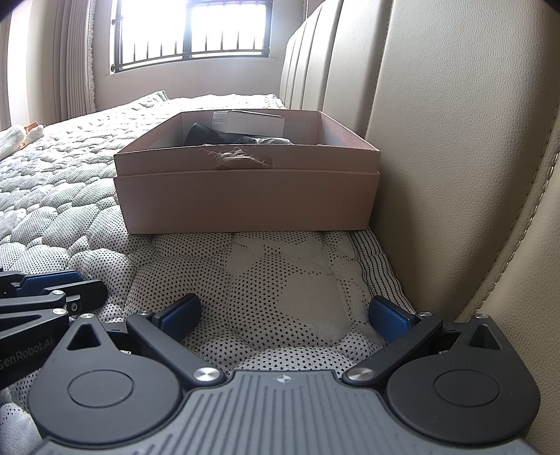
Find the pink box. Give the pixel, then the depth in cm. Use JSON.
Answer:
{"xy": [244, 199], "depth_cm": 18.5}

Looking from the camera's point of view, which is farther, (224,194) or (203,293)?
(224,194)

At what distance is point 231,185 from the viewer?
17.7 centimetres

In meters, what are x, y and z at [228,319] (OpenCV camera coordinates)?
(-0.031, 0.046, 0.137)

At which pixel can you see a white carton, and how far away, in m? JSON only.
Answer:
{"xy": [248, 121], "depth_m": 0.328}

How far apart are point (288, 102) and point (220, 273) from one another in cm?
75.4

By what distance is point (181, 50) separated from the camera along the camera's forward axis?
1643mm

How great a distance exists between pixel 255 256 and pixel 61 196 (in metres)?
0.283

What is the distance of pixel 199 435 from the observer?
0.036 metres

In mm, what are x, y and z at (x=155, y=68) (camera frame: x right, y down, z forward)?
(-1077, -1401, 1652)

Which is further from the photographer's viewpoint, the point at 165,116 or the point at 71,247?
the point at 165,116

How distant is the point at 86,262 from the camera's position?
156 millimetres

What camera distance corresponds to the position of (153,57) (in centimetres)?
162.5

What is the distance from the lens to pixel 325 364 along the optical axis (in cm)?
11.3

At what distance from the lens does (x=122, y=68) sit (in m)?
1.606

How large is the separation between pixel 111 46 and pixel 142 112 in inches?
67.17

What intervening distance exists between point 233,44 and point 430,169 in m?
2.233

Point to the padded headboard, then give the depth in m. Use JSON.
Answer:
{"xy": [455, 139], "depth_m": 0.112}

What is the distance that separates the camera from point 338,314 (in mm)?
146

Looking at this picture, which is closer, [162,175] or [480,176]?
[480,176]
